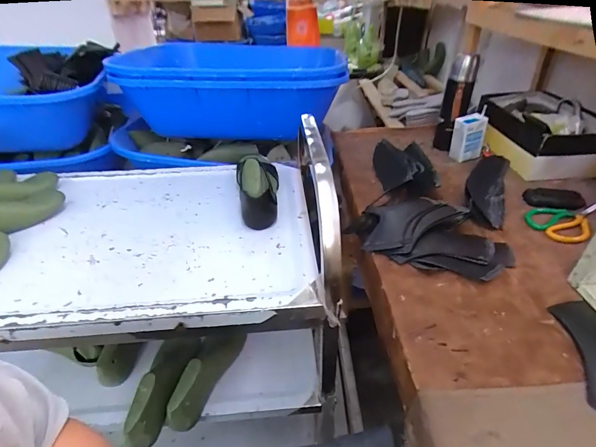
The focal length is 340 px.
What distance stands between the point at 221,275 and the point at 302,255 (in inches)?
5.13

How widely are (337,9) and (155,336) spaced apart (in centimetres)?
195.6

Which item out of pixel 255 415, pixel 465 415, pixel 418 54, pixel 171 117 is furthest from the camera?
pixel 418 54

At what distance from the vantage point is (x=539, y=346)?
45.2 cm

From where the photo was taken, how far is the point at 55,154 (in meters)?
0.90

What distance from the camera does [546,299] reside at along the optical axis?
0.51 m

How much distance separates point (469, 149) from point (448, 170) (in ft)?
0.25

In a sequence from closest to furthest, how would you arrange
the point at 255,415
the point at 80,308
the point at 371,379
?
the point at 80,308
the point at 255,415
the point at 371,379

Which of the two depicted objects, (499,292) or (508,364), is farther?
(499,292)

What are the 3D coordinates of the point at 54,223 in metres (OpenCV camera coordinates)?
(-0.464, -0.001, 0.653)

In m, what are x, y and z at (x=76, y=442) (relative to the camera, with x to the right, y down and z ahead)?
(-0.205, 0.203, 0.319)

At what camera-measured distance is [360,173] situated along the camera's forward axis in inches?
31.87

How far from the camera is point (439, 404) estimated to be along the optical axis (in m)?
0.40

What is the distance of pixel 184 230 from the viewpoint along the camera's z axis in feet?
2.04

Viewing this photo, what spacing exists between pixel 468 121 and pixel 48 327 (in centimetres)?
90.1

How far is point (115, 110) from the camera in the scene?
3.743 ft

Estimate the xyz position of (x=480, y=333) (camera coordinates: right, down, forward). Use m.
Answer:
(0.250, 0.151, 0.469)

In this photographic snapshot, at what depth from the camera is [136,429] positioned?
545 mm

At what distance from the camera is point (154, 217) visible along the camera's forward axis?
668mm

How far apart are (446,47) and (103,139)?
54.02 inches

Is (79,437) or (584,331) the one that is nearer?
(79,437)

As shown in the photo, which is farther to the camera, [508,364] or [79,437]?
[508,364]

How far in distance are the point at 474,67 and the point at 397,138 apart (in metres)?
0.25
